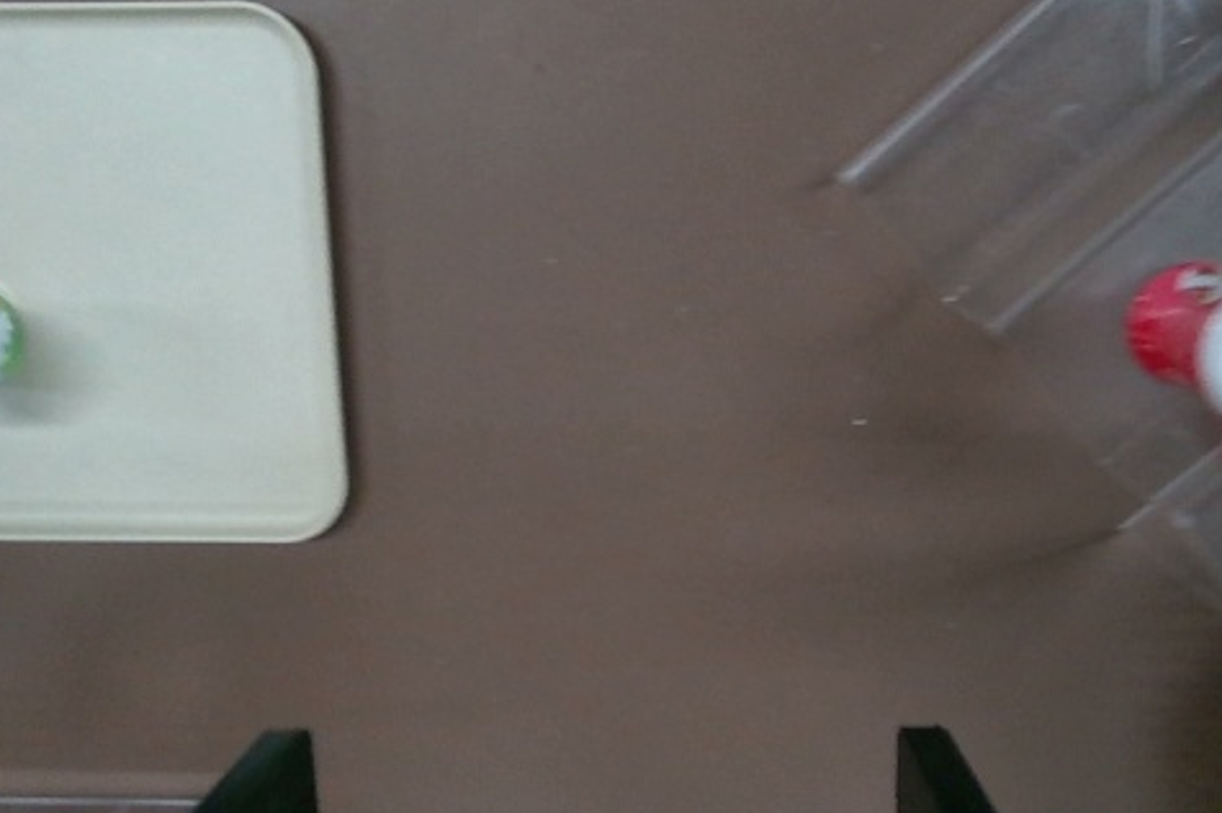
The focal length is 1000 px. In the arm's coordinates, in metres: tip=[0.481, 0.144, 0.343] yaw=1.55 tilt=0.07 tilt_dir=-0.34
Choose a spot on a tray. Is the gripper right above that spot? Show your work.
Tray: pixel (147, 240)
Spot straight below the gripper: (672, 364)
Offset right in the picture ~ -0.259 m
Offset up in the picture ~ 0.068 m
Picture right, in the arm's axes = (cos(yaw), sin(yaw)) = (cos(1.55), sin(1.55)) = (0.021, 1.000)
Picture up, in the arm's axes = (-sin(yaw), cos(yaw)) = (-1.000, 0.021)
Move = offset right * picture right + offset up * picture up = -0.259 * (0.021, 1.000) + 0.068 * (-1.000, 0.021) = (-0.073, -0.258) m
New position = tip + move = (0.481, 0.144) + (-0.073, -0.258) = (0.408, -0.114) m
Distance to move = sqrt((-0.073)**2 + (-0.258)**2) = 0.268 m
Lined up (within 0.02 m)? 0.268 >= 0.02, so no
